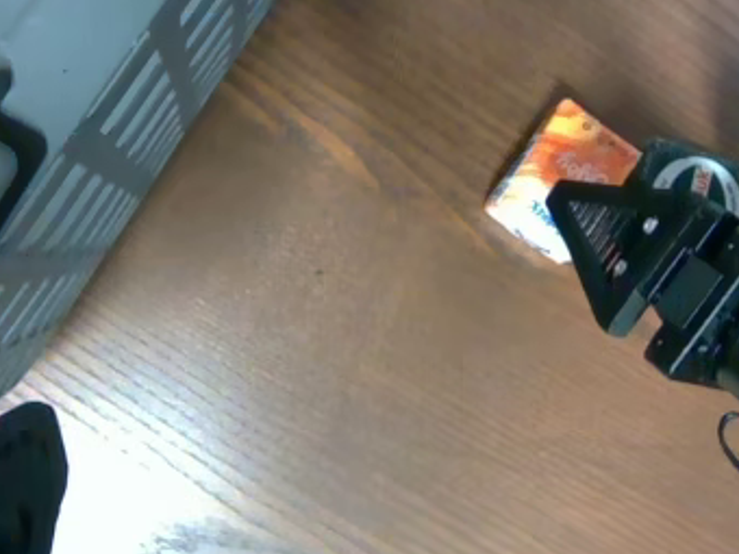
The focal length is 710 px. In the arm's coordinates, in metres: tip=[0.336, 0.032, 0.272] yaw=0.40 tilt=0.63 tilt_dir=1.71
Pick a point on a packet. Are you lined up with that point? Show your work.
Packet: pixel (561, 164)
Spot straight below the gripper: (293, 341)
Error right in the picture ~ 0.135 m
Error up in the picture ~ 0.094 m
Picture right, in the arm's axes = (cos(yaw), sin(yaw)) = (cos(0.40), sin(0.40)) = (0.921, 0.389)
Picture up, in the arm's axes = (-sin(yaw), cos(yaw)) = (-0.389, 0.921)
Move = error right * picture right + error up * picture up = 0.135 * (0.921, 0.389) + 0.094 * (-0.389, 0.921) = (0.088, 0.139) m
Goal = tip + move = (0.336, 0.032) + (0.088, 0.139) = (0.424, 0.171) m
Length of the move = sqrt(0.088**2 + 0.139**2) = 0.165 m
Lined up (within 0.02 m)? 0.165 >= 0.02, so no
